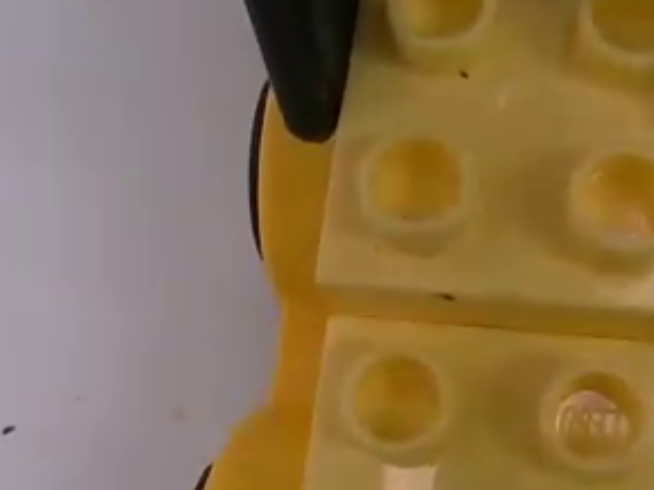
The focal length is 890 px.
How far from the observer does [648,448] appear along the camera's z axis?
0.067 meters

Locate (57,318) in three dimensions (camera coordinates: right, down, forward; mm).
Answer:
(-36, 10, 128)

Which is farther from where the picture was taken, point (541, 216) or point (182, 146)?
point (182, 146)

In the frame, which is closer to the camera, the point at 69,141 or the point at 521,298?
the point at 521,298

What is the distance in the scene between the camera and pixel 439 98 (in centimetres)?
7.6

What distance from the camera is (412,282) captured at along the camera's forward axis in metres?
0.073

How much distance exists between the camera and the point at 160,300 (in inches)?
4.97

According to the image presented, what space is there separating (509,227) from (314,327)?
25mm

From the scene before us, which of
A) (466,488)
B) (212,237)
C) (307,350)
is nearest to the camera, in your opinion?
(466,488)

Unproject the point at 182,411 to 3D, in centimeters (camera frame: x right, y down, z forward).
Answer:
(-1.9, 2.2, 12.0)

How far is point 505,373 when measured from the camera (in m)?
0.072

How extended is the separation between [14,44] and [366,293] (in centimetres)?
9.3

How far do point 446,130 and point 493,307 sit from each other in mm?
16

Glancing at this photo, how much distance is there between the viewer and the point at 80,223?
13.3cm

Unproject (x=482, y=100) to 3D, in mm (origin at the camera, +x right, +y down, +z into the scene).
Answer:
(13, -12, 75)

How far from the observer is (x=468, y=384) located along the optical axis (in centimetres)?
7.2

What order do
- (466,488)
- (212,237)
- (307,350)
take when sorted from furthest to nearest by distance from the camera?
(212,237), (307,350), (466,488)

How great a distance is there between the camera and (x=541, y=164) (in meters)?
0.073

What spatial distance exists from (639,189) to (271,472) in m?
0.041

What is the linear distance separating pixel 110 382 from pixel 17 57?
5.4 cm

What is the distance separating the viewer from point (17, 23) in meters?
0.146

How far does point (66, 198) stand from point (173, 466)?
0.042 meters

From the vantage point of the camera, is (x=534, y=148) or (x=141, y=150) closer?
(x=534, y=148)
